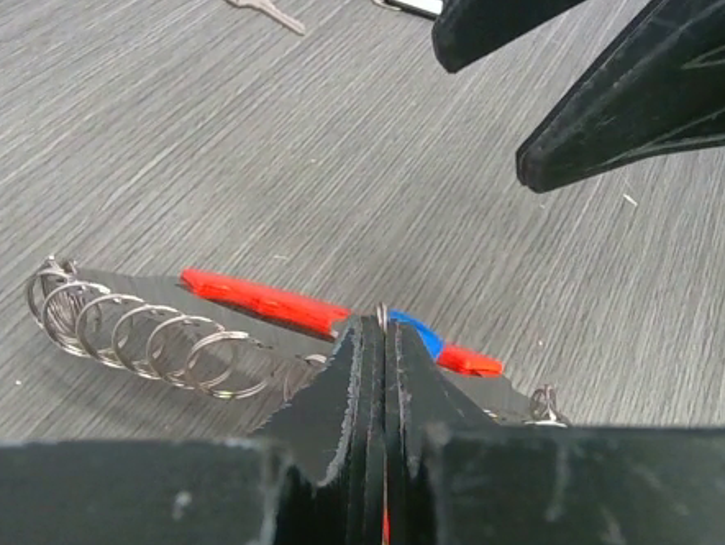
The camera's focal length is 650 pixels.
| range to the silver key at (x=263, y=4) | 34 centimeters |
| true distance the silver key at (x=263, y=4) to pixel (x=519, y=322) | 21 centimeters |
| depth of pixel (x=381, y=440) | 8 centimeters |
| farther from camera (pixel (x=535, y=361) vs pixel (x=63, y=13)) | pixel (x=63, y=13) |
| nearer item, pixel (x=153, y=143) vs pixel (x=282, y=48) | pixel (x=153, y=143) |
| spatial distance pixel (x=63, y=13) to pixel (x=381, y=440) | 30 centimeters |
